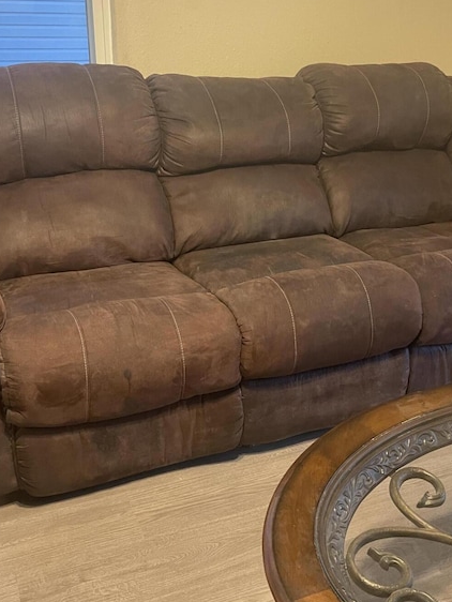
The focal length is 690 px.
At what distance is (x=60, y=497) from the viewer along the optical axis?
1903 mm

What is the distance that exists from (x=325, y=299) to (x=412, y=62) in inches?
60.4

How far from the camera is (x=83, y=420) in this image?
1743mm

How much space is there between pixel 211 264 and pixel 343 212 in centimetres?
62

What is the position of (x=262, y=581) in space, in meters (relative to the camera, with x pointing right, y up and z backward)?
(0.09, -0.66, -1.63)

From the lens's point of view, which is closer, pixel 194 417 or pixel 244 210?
pixel 194 417

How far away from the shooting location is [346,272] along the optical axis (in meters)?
2.06

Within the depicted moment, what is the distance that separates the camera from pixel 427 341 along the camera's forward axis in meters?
2.14

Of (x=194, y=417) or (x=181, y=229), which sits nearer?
(x=194, y=417)

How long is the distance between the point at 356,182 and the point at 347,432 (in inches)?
58.0

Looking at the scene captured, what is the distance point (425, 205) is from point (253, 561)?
1605 mm

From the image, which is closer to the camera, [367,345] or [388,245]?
[367,345]

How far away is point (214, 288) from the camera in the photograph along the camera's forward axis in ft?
6.82

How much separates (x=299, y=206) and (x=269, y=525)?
1.59 meters

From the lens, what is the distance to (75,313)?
1.78 meters

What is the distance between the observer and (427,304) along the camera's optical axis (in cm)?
209

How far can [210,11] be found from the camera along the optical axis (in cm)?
273

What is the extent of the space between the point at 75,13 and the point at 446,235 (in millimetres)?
1664

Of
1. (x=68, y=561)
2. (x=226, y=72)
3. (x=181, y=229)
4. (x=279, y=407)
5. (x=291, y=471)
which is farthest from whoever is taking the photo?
(x=226, y=72)

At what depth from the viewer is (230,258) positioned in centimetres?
231

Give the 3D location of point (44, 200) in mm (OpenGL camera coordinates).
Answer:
(-575, 317, -2211)

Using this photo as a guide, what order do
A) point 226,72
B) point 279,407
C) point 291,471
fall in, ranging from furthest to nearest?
point 226,72 > point 279,407 > point 291,471

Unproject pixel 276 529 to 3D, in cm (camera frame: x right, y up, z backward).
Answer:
(8, -36, -109)
